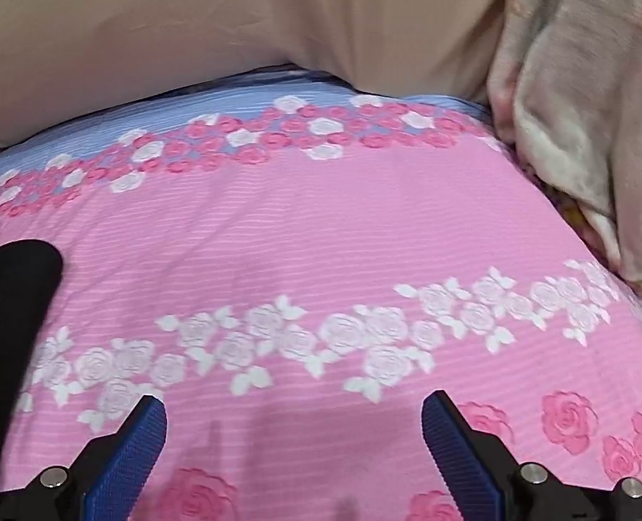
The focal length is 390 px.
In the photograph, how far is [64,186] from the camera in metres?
0.343

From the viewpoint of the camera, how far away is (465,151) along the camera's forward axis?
370mm

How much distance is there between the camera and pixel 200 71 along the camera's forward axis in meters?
0.424

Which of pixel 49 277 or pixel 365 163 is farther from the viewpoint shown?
pixel 365 163

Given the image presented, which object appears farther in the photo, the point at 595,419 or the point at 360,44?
the point at 360,44

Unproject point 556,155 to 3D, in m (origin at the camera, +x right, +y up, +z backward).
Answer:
(0.232, 0.106, -0.319)

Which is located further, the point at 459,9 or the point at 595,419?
the point at 459,9

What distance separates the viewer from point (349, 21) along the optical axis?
1.250ft

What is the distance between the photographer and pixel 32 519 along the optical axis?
46mm

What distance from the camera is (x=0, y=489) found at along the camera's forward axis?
0.404ft

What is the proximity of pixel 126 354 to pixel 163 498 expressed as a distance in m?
0.088

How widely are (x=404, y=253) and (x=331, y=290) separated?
2.42 inches

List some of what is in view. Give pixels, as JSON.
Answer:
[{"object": "crumpled pale blanket", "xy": [626, 135]}]

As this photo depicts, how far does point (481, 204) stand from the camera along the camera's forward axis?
0.308 m

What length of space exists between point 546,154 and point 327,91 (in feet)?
0.899

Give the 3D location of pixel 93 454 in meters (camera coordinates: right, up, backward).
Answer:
(-0.054, -0.046, -0.072)

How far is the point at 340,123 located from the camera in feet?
1.343

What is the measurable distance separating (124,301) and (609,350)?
31.9 centimetres
